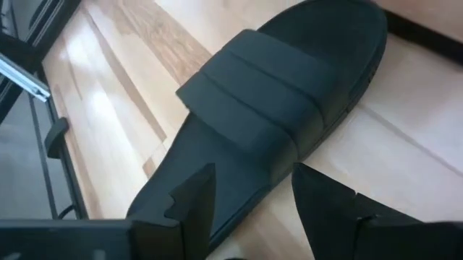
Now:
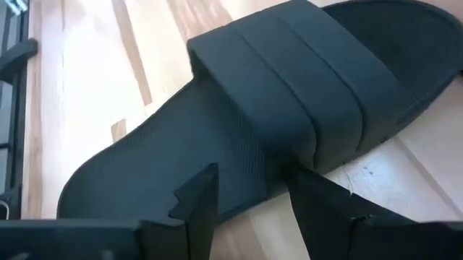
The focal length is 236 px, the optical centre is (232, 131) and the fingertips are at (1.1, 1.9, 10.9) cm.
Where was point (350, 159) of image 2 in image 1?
[325, 135]
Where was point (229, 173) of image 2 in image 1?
[238, 175]
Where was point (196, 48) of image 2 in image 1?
[183, 97]
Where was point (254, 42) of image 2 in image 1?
[221, 81]
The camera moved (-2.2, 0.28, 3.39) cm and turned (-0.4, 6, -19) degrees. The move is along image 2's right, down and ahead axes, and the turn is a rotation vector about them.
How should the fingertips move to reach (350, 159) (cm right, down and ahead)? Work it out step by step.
Match in image 1: (325, 135)
Lens distortion: small
Without the rotation = (325, 135) rotated by (0.4, -6, 19) degrees = (292, 158)
Shift in x = 292 - 350 = -58 px
Pixels from centre = 292 - 232 = 60 px
Depth = (focal length · move right - pixels from centre · move ahead) / shift = (236 · (-2.2) - 60 · 3.39) / (-58) = (-519.2 - 203.4) / (-58) = -722.6 / (-58) = 12.5 cm
Right of the camera = (x - centre x) · depth / focal length = (350 - 232) · 12.5 / 236 = 6.2 cm
Down from the camera = (y - centre y) · depth / focal length = (159 - 131) · 12.5 / 236 = 1.5 cm
From the fingertips = (right, down, depth) - fingertips = (6.2, 1.5, 12.5) - (1.1, 1.9, 10.9) = (5.1, -0.4, 1.6) cm
Is that point where the fingertips would close? no
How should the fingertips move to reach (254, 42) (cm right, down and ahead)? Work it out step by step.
Match in image 1: (221, 81)
Lens distortion: small
Without the rotation = (221, 81) rotated by (0.4, -6, 19) degrees = (214, 74)
Shift in x = 214 - 254 = -40 px
Pixels from centre = 214 - 232 = -18 px
Depth = (focal length · move right - pixels from centre · move ahead) / shift = (236 · (-2.2) - (-18) · 3.39) / (-40) = (-519.2 - (-61.02)) / (-40) = -458.18 / (-40) = 11.5 cm
Right of the camera = (x - centre x) · depth / focal length = (254 - 232) · 11.5 / 236 = 1.1 cm
Down from the camera = (y - centre y) · depth / focal length = (42 - 131) · 11.5 / 236 = -4.3 cm
From the fingertips = (right, down, depth) - fingertips = (1.1, -4.3, 11.5) - (1.1, 1.9, 10.9) = (0.0, -6.2, 0.6) cm
Is that point where the fingertips would close? no
